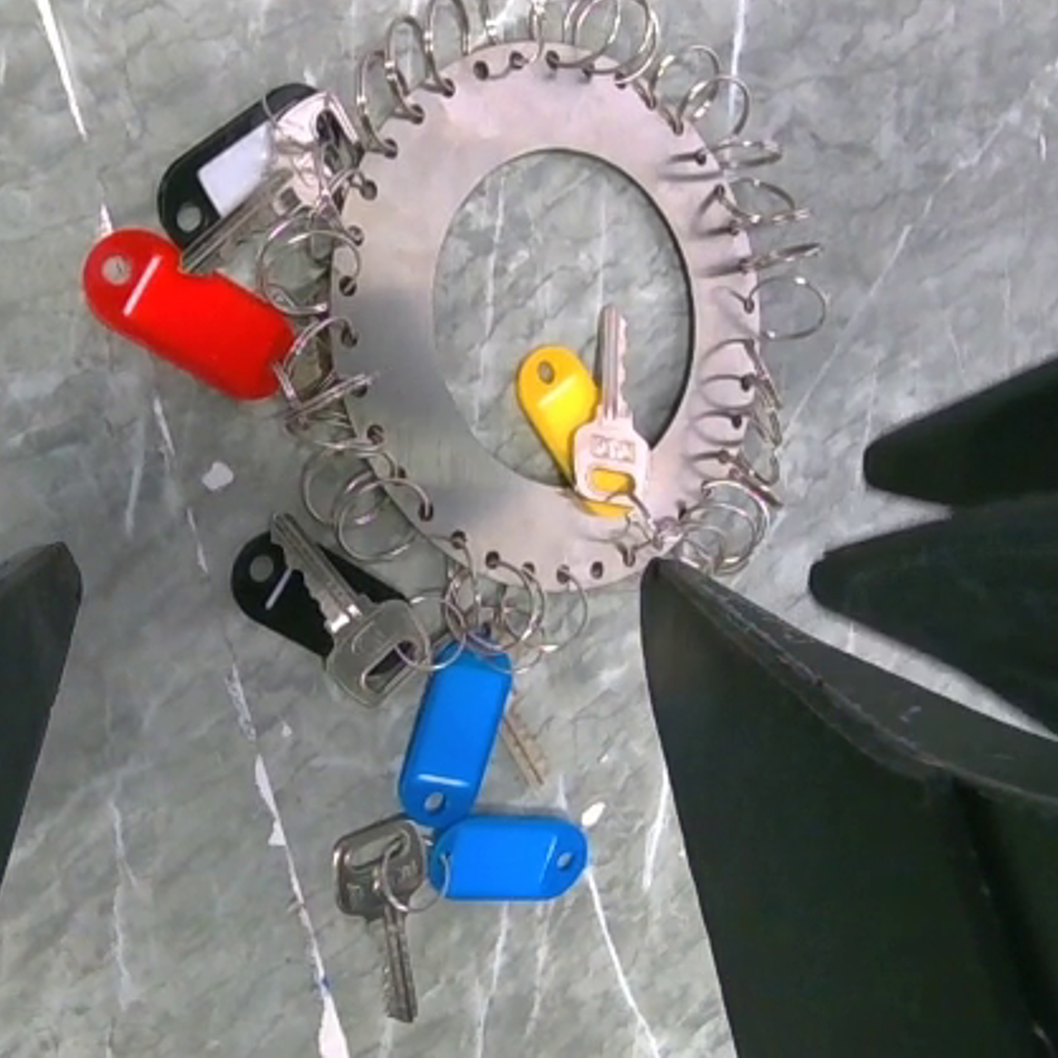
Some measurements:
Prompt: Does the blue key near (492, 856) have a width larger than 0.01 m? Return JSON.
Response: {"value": true}

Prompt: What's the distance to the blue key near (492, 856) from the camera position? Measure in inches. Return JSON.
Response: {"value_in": 9.9}

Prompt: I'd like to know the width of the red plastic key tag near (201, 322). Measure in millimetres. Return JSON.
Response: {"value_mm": 20}

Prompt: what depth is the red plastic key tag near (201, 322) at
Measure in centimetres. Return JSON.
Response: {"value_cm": 20.7}

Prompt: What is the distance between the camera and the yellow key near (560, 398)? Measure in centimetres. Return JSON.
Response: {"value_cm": 25.5}

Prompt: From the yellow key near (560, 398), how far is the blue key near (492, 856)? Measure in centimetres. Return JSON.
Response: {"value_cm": 11.8}

